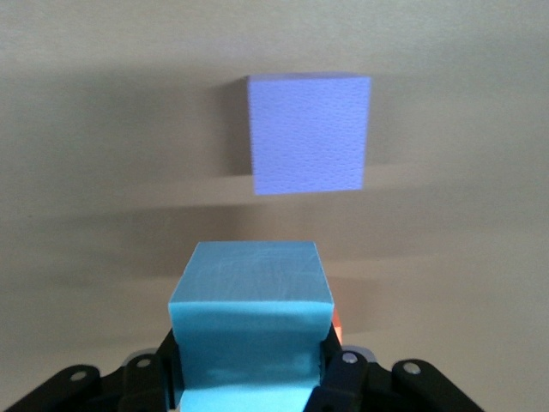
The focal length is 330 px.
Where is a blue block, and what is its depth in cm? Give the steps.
Location: (307, 116)
Endpoints: (251, 134), (365, 131)
Size in the image = √((365 − 251)² + (134 − 131)²) = 114 px
Actual size ≈ 5.9 cm
Distance = focal length × actual size / size in the image = 330 × 5.9 / 114 = 17.1 cm
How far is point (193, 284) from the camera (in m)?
0.13
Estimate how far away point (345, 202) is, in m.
0.26
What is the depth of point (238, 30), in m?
0.20
